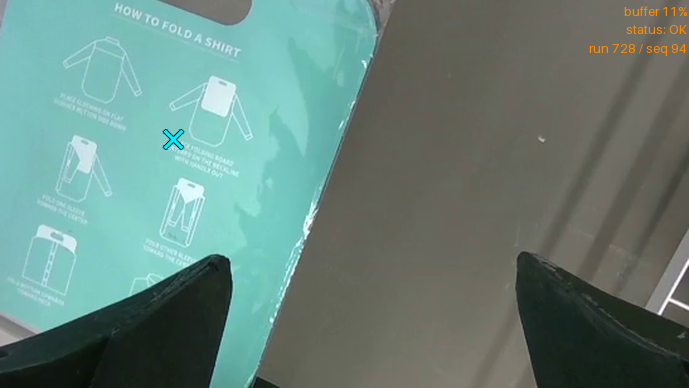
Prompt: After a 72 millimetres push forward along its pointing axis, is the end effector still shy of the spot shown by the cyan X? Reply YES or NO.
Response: YES.

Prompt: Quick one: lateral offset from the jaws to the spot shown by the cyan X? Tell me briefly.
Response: Roughly 134 millimetres left.

